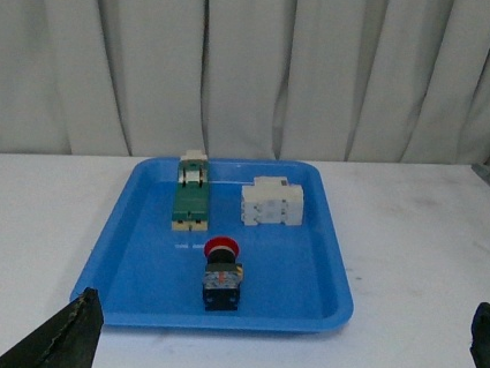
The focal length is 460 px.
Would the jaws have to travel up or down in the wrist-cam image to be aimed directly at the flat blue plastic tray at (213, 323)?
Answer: down
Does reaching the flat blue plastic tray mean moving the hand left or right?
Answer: left
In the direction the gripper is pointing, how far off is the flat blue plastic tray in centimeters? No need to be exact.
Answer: 23 cm
